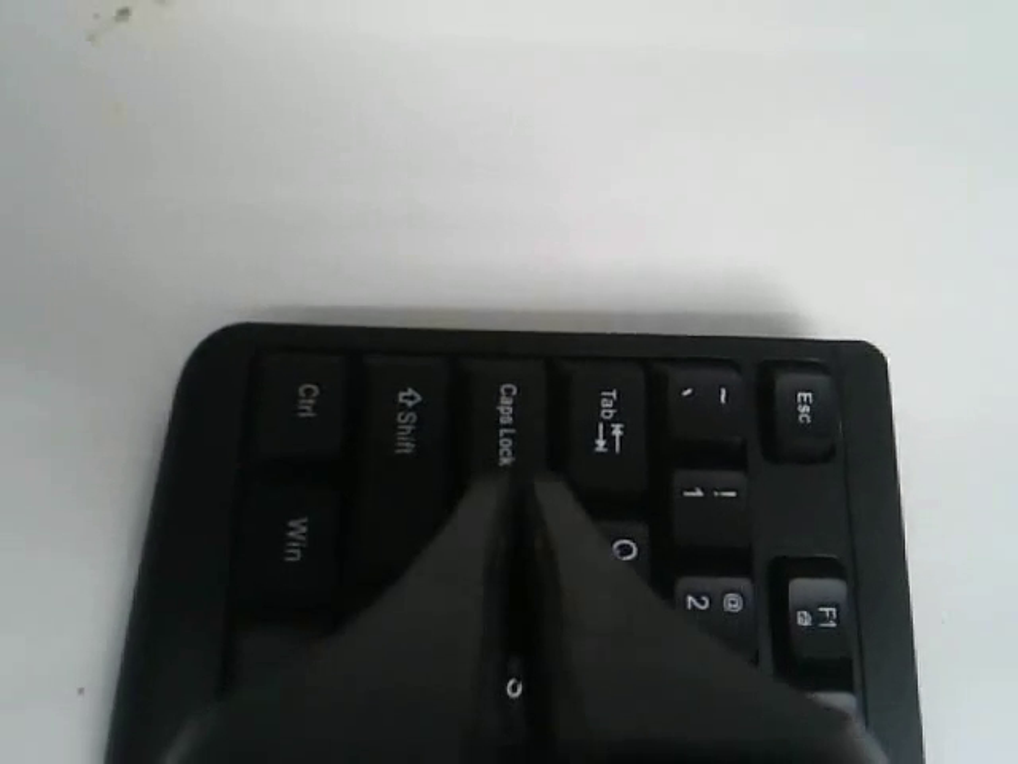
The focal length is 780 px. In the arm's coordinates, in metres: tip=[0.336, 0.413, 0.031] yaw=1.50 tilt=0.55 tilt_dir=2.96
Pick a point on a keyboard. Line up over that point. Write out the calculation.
Keyboard: pixel (726, 460)
Where the gripper would land: (496, 552)
Offset right in the image ≈ 0.042 m
Offset up in the image ≈ 0.019 m
Image right, in the arm's axes = (cos(yaw), sin(yaw)) = (cos(1.50), sin(1.50)) = (0.071, 0.997)
Image up, in the arm's axes = (-sin(yaw), cos(yaw)) = (-0.997, 0.071)
Move = offset right * image right + offset up * image up = 0.042 * (0.071, 0.997) + 0.019 * (-0.997, 0.071) = (-0.016, 0.043) m
Goal = tip + move = (0.336, 0.413) + (-0.016, 0.043) = (0.320, 0.456) m
Distance to move = sqrt((-0.016)^2 + 0.043^2) = 0.046 m
Lined up already (within 0.02 m)? 0.046 >= 0.02, so no
